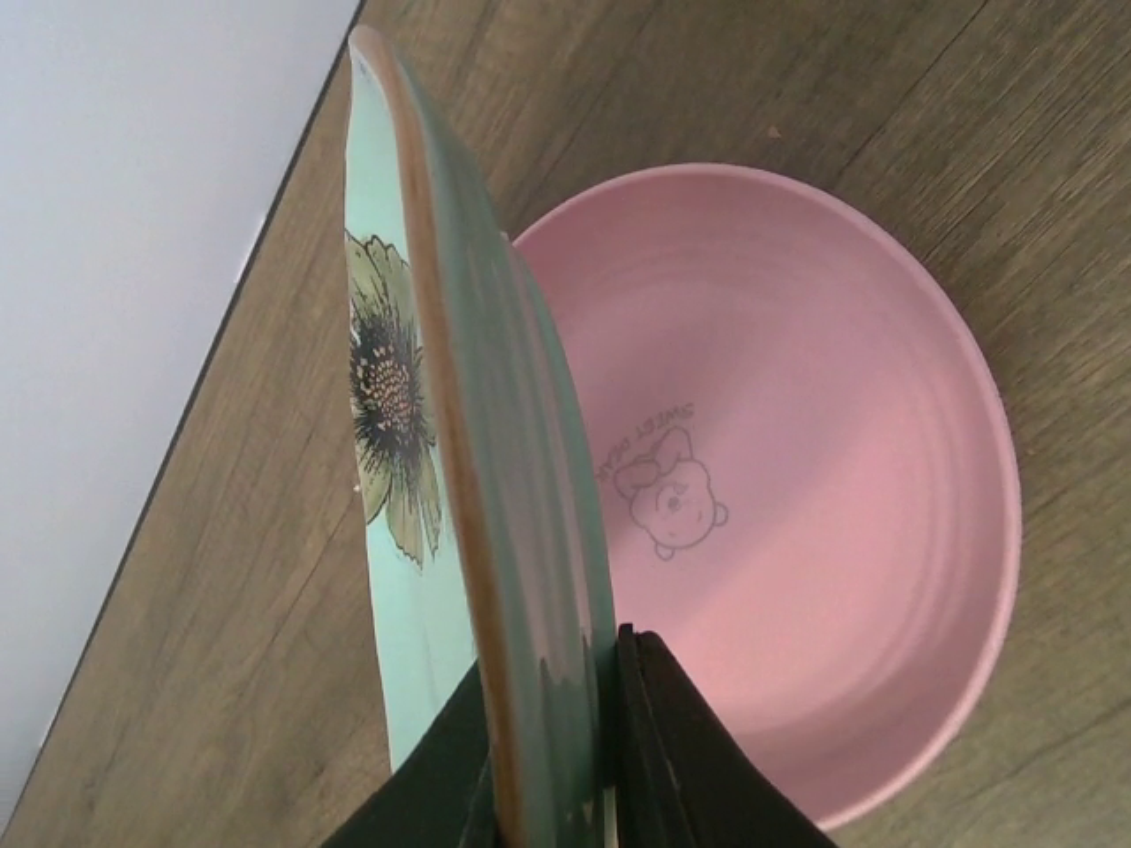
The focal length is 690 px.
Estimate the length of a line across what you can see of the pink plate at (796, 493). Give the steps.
True size ~ 16.8 cm
Opposite edges: (716, 165), (888, 797)
Size in the image = sqrt((888 - 716)**2 + (797 - 165)**2) = 655 px
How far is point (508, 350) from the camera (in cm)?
7.9
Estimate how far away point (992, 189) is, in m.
0.18
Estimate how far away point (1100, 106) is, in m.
0.17
